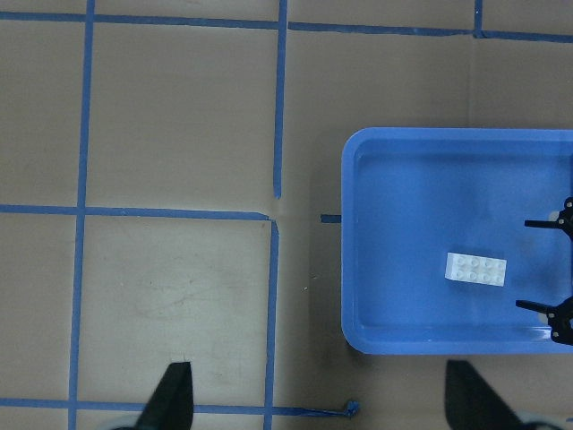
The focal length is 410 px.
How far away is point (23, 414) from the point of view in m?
0.52

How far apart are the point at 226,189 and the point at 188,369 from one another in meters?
0.40

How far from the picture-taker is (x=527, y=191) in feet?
1.70

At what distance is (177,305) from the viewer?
52.1cm

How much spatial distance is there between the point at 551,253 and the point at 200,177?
1.481 ft

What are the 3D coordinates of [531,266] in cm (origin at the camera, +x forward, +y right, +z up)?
(51.8, 30.2, -6.5)

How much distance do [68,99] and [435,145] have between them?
0.46m

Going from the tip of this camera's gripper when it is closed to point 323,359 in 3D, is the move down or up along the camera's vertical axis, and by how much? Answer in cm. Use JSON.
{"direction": "down", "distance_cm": 12.4}

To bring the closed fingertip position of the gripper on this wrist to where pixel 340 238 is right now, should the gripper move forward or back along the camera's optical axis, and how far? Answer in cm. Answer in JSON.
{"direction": "forward", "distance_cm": 36.3}

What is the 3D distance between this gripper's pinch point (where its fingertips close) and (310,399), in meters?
0.40

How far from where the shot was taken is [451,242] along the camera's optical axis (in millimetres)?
517

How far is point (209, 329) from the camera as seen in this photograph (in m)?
0.52

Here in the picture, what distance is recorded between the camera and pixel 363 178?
0.52 metres

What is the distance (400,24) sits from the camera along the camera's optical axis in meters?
0.53

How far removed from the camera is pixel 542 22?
53.2cm

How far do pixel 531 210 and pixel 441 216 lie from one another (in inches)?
4.46

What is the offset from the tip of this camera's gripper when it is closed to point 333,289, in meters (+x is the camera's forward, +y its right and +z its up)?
(0.361, 0.042, -0.037)

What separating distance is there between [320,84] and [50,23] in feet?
1.16

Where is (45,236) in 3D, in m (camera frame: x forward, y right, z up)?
(0.521, -0.309, -0.029)

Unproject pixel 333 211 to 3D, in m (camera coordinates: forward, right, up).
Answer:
(0.524, 0.055, 0.003)

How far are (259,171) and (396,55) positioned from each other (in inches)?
9.03

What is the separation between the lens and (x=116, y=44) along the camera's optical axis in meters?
0.53
